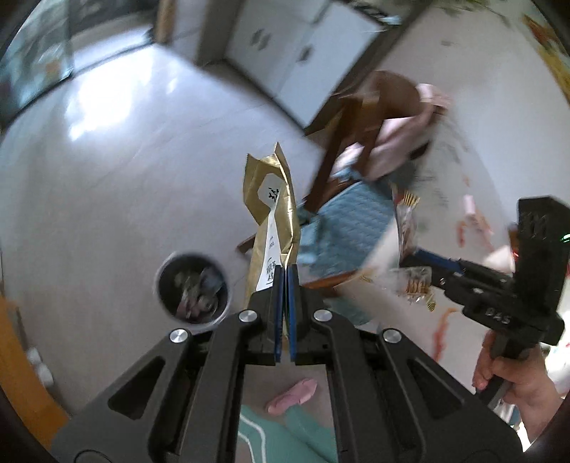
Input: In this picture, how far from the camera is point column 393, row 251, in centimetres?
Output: 15.7
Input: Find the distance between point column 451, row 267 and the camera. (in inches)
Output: 5.7
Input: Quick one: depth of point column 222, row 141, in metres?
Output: 1.066
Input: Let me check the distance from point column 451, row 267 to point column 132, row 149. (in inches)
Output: 48.5
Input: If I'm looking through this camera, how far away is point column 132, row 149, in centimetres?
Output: 85.6
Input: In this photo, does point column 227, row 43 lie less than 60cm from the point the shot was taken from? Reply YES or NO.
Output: NO
